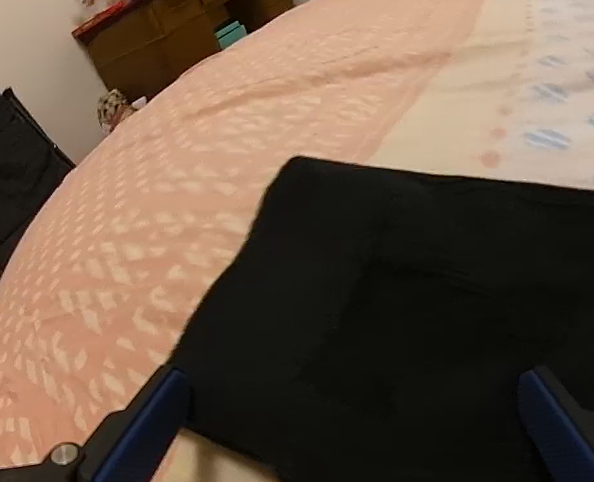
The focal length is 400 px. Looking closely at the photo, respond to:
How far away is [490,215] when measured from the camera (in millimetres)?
136

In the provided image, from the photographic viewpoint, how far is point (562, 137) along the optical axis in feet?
0.645

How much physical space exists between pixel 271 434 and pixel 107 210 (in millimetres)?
235

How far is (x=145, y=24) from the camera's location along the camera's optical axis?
1475mm

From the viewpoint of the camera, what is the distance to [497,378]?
9.9 cm

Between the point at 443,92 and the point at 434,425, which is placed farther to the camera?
the point at 443,92

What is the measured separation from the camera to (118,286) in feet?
0.659

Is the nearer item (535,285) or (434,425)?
(434,425)

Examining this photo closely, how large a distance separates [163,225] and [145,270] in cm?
3.6

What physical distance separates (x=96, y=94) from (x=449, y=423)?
2.244 meters

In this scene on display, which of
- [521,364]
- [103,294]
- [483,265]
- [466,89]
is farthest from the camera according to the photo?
[466,89]

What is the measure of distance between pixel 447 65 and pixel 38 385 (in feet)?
1.251

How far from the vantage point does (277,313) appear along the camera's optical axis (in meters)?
0.132

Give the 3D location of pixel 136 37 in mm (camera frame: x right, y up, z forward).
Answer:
(-769, 933, 1543)

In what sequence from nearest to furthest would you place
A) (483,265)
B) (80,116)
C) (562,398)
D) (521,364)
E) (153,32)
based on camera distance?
(562,398) → (521,364) → (483,265) → (153,32) → (80,116)

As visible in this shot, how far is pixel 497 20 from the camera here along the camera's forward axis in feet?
1.249

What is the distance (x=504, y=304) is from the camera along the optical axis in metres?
0.115

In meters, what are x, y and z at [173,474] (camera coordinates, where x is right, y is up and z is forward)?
(-0.047, -0.081, 0.118)

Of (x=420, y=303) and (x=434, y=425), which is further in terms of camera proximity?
(x=420, y=303)

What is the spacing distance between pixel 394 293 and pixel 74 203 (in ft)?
1.016

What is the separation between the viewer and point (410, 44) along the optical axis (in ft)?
1.190

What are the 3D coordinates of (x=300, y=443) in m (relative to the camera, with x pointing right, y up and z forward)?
(0.000, -0.055, 0.098)

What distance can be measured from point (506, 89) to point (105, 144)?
1.412ft
